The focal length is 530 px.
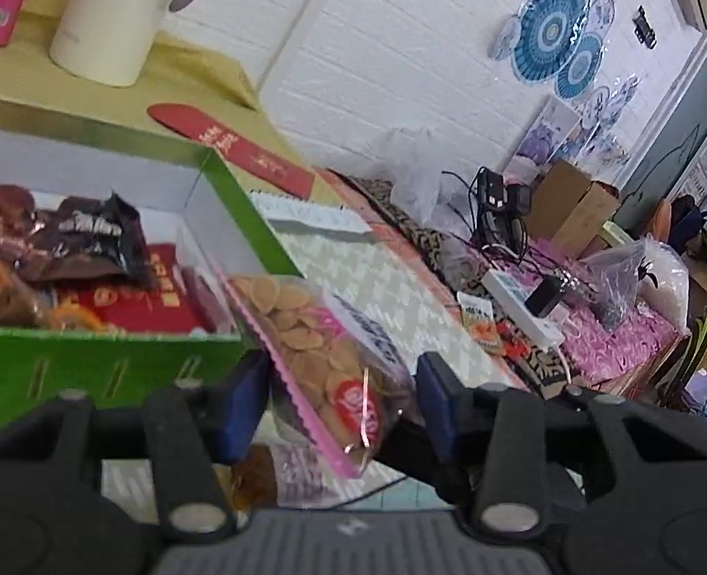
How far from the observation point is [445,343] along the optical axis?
0.515m

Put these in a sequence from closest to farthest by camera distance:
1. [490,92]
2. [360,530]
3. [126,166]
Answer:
[360,530] < [126,166] < [490,92]

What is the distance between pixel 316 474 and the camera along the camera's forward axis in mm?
264

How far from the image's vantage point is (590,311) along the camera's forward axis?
1.275m

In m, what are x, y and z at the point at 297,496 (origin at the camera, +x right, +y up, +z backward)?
(-0.028, -0.106, -0.255)

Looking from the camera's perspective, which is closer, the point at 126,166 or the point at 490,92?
the point at 126,166

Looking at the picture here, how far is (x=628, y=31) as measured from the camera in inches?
54.70

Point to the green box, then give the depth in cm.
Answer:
[5, 366], 17.9 cm

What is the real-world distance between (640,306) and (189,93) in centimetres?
160.7

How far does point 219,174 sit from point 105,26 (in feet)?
1.060

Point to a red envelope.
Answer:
(240, 151)

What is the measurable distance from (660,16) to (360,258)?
1.642 meters

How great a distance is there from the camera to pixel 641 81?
1657 millimetres

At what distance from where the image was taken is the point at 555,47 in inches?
48.76

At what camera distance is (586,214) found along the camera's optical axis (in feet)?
5.075

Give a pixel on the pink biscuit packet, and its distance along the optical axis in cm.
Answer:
(332, 366), 15.7 cm

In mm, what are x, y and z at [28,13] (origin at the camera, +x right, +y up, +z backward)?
(-435, 349, -539)

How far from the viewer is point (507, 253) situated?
122.1cm

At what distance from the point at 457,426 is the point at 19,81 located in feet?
1.910
